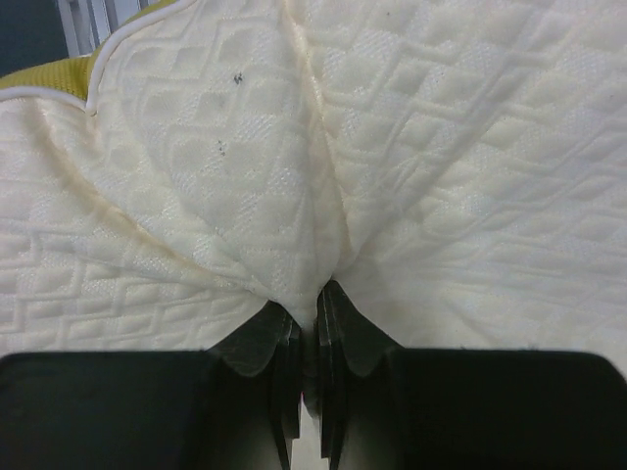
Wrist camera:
(1) How far does the surface at (151,421) lie from the point of view of this shot? In centimeters, please. Roughly is fine. Number only.
Solution: 3
(2) Looking at this photo, what's the depth of the surface at (597,445)? In centimeters, please. Roughly is fine. Number only.
Solution: 3
(3) For this image, determine the depth of the surface at (312,372). In centimeters, please. Roughly is fine. Number only.
Solution: 11
(4) Is the surface at (489,369) at a shallower depth than the surface at (64,15)? Yes or no?
Solution: yes
